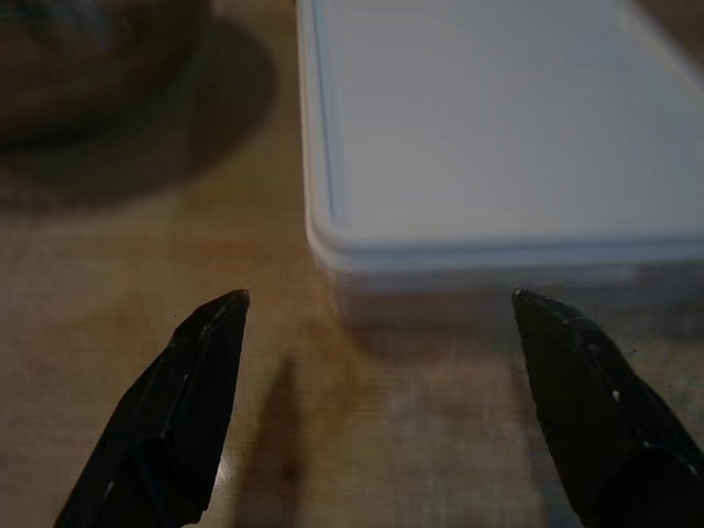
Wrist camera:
Prompt: Between point (199, 167) and point (239, 322), what's closest to the camera? Reply in plain English.
Response: Point (239, 322) is the nearer one.

Prompt: Between point (537, 348) and point (307, 455), what's closest to the camera? Reply in plain English.
Response: Point (537, 348) is the nearer one.

Prompt: Between point (194, 325) and point (367, 403), what's closest to the camera? Reply in plain English.
Response: Point (194, 325) is the nearer one.

Prompt: In this photo, does point (521, 435) lie less than 77 mm from the point the shot was taken from? (Y/N)
Response: N.

Prompt: Point (194, 325) is how far from point (239, 322)? Roughly is fine. Reply in plain English.
Response: Straight line: 18 mm.

Prompt: Any idea how far point (307, 455) is from point (537, 348)? Roughly is fine. Reply in plain English.
Response: 65 mm or so.

